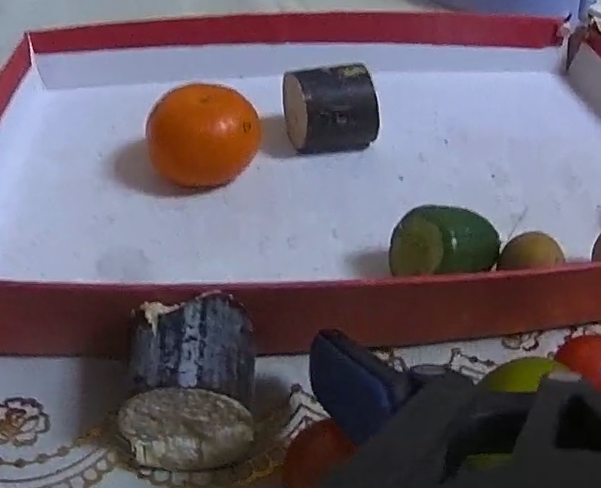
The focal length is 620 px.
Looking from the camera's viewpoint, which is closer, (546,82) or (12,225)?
(12,225)

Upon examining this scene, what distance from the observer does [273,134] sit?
0.275 meters

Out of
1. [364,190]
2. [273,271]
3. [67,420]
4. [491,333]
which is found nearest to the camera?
[67,420]

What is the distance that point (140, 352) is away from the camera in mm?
145

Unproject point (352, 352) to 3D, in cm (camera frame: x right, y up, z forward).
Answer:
(1.1, -2.3, 12.9)

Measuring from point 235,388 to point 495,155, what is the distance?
0.606ft

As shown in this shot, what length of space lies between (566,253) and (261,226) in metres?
0.121

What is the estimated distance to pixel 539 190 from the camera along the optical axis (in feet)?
0.850

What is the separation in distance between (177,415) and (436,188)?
15.6 centimetres

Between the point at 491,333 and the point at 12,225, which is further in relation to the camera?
the point at 12,225

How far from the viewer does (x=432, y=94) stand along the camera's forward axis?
0.314 m

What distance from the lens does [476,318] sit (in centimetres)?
18.2

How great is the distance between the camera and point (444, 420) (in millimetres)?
88

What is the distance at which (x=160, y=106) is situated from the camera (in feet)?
0.743

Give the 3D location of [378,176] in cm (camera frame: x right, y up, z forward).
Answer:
(3.3, 2.7, 25.8)

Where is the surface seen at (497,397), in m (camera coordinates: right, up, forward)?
(0.033, -0.025, 0.097)

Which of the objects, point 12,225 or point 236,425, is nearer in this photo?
point 236,425

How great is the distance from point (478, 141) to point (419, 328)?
0.441 ft

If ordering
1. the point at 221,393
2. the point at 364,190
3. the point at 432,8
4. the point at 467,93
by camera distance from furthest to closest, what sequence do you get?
1. the point at 432,8
2. the point at 467,93
3. the point at 364,190
4. the point at 221,393

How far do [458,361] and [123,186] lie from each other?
14.5cm

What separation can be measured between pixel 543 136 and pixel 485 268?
0.425ft

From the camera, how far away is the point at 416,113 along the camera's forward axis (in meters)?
0.297

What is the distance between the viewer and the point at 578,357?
16.5cm
